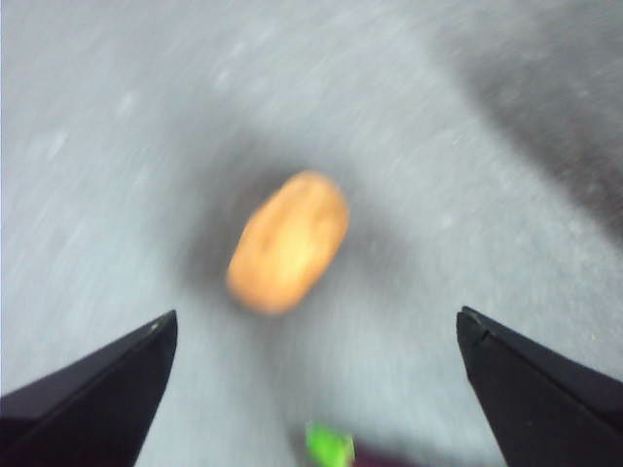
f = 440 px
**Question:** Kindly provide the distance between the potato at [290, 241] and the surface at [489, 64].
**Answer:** Around 23.0 centimetres.

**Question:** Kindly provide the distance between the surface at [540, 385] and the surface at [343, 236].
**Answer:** Around 21.0 centimetres.

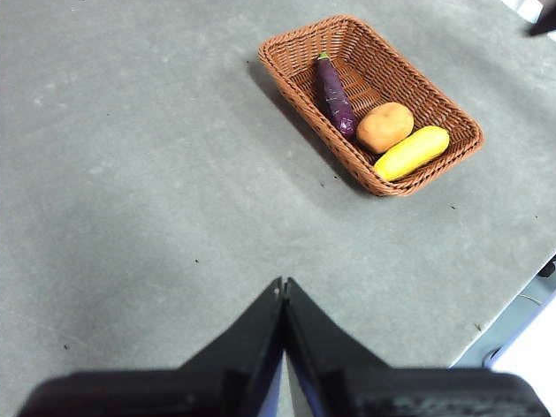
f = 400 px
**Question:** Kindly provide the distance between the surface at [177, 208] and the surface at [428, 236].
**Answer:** Around 31.6 centimetres.

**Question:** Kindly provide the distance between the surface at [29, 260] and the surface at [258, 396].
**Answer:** Around 42.3 centimetres.

